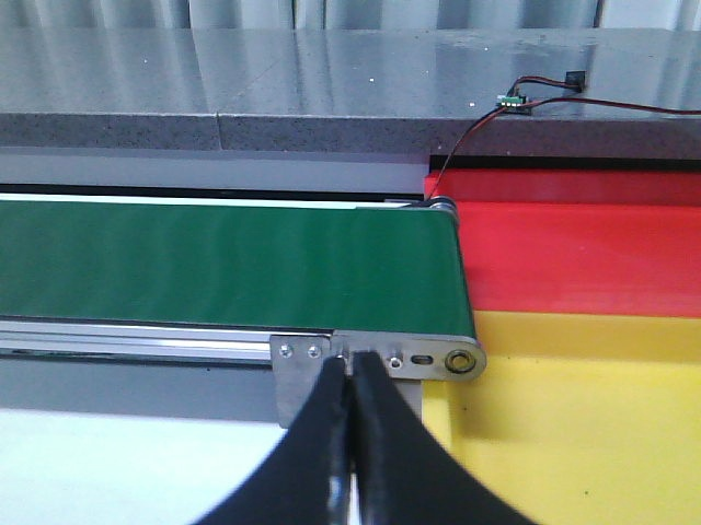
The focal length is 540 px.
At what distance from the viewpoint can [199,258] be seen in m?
0.357

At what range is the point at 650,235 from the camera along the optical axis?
50.7cm

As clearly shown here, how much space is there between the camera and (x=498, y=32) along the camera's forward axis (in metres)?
0.998

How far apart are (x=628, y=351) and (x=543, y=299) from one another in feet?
0.247

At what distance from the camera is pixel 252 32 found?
104.6cm

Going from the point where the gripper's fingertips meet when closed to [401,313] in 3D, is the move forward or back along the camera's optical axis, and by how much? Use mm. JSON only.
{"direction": "forward", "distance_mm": 185}

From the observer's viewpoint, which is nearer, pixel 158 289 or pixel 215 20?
pixel 158 289

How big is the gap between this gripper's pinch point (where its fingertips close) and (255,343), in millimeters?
187

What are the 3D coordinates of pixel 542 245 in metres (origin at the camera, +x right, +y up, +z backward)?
(0.179, 0.004, -0.495)

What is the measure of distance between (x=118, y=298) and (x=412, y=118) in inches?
13.19

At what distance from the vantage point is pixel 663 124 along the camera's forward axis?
20.11 inches

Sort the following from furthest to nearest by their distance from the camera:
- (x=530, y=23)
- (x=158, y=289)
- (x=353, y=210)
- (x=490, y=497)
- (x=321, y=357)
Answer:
1. (x=530, y=23)
2. (x=353, y=210)
3. (x=158, y=289)
4. (x=321, y=357)
5. (x=490, y=497)

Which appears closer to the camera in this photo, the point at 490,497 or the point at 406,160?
the point at 490,497

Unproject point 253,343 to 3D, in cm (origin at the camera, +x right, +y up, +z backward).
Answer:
(-5.1, -5.2, -29.5)

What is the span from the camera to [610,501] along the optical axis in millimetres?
274

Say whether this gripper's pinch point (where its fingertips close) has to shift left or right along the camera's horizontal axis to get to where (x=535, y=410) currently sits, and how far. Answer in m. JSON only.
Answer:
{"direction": "right", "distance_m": 0.110}

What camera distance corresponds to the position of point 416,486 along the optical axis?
0.223ft

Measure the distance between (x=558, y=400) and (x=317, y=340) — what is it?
0.158 m

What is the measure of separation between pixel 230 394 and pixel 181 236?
118 mm

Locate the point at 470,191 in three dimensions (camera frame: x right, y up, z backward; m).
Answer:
(0.131, 0.062, -0.574)

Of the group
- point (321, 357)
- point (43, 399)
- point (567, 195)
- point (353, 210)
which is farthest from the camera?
point (567, 195)

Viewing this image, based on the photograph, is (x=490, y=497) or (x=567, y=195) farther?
(x=567, y=195)

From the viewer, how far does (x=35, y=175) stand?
2.058ft

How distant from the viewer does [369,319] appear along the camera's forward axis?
0.972 feet

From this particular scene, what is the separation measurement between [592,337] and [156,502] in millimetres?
282

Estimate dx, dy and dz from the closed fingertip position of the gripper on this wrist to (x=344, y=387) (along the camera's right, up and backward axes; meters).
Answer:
(-0.003, 0.007, 0.020)

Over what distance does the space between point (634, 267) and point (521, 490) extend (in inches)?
10.21
